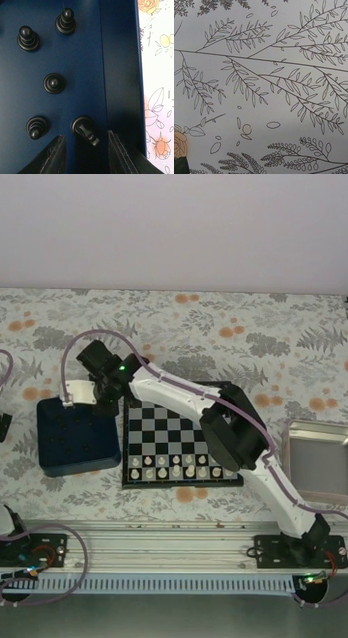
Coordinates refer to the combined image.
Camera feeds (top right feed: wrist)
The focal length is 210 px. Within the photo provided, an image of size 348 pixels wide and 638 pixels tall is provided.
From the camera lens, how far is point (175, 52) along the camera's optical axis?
15.4 cm

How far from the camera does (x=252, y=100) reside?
0.125m

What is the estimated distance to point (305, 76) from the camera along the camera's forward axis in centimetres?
11.5

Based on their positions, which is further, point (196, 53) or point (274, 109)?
point (196, 53)

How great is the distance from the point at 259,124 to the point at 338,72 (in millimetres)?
53

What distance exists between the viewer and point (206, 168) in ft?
0.419

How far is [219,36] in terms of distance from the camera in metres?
0.143

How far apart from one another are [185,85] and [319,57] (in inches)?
3.54

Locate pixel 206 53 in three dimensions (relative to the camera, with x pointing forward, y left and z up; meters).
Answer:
(0.144, 0.036, 0.023)

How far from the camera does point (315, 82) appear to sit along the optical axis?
4.43 inches

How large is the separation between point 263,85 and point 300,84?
0.023 m

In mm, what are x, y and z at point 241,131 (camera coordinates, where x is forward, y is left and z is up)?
(124, 11, -26)

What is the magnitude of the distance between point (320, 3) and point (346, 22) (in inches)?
0.76

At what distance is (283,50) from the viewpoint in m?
0.124

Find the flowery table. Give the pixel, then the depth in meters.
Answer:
(307, 41), 0.119 meters

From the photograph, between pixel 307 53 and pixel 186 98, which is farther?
pixel 186 98

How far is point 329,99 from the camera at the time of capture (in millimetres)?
108
